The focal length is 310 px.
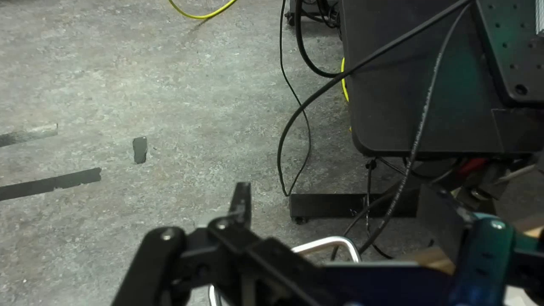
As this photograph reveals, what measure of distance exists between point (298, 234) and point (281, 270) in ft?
2.979

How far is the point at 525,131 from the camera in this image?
0.277 metres

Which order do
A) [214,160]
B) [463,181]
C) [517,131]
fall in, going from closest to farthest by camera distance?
1. [517,131]
2. [463,181]
3. [214,160]

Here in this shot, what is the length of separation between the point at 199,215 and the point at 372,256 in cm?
54.3

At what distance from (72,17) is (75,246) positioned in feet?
2.973

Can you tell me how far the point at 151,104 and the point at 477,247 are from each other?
115.3 centimetres

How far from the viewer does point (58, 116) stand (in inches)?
42.88

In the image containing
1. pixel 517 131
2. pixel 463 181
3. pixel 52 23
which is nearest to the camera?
pixel 517 131

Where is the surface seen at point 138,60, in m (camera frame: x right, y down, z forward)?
(-0.507, -0.350, 1.179)

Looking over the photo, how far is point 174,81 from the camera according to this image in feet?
3.772

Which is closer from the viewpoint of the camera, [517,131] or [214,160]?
[517,131]

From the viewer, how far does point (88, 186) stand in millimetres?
1003

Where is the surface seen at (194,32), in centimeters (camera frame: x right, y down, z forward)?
(-31.3, -48.2, 123.8)

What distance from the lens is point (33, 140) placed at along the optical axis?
1.055m

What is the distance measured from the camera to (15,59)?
117.3 centimetres

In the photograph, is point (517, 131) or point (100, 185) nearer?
point (517, 131)

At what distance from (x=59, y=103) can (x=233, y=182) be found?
2.270 feet

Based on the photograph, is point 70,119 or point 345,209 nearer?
point 345,209

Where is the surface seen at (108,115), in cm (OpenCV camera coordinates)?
(-57.7, -13.2, 109.4)

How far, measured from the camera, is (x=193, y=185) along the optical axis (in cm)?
100.9

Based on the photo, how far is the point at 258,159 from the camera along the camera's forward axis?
1.047 metres

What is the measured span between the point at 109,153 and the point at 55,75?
397 mm

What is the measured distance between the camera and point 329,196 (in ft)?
3.076
